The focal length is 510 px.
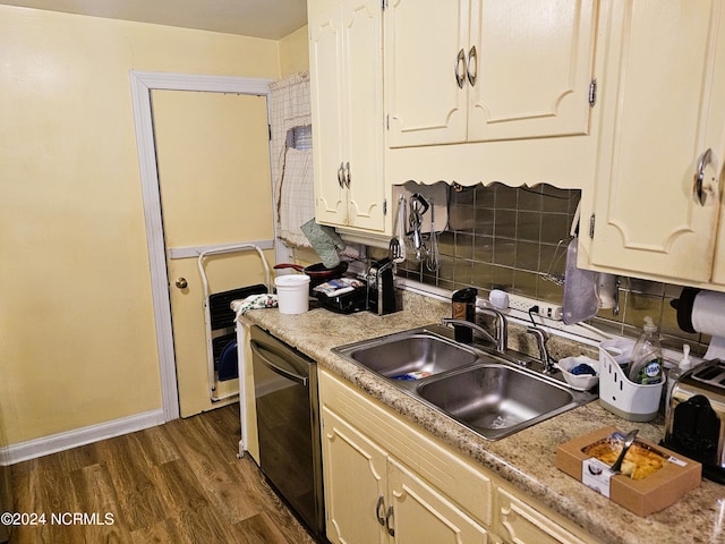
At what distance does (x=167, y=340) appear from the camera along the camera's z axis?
307 cm

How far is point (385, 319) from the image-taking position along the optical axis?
2.24 m

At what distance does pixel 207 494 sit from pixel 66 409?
104cm

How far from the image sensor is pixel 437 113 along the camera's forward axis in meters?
1.63

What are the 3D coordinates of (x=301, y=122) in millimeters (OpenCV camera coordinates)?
(-338, -830, 2848)

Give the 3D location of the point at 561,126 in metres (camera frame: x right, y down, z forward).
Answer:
(0.50, -0.36, 1.27)

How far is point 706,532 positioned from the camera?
94cm

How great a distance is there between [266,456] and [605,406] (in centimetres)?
162

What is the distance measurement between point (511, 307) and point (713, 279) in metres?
0.85

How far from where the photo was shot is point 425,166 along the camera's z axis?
5.63 feet

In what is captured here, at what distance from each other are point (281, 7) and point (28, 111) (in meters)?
1.36

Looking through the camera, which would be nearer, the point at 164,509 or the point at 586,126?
the point at 586,126

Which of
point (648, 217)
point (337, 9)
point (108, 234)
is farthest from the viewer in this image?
point (108, 234)

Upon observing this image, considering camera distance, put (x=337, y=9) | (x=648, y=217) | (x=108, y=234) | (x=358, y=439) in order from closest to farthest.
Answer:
(x=648, y=217) < (x=358, y=439) < (x=337, y=9) < (x=108, y=234)

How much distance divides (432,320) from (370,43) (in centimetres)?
113

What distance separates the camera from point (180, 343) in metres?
3.13

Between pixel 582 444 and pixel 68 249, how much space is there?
2.66 meters

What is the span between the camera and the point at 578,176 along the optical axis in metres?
1.26

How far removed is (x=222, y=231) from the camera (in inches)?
125

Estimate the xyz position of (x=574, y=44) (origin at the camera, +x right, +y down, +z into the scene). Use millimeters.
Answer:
(508, -543, 1221)

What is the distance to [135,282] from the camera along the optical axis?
294 cm

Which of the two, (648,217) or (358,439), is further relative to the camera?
(358,439)

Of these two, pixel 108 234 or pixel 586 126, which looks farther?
pixel 108 234
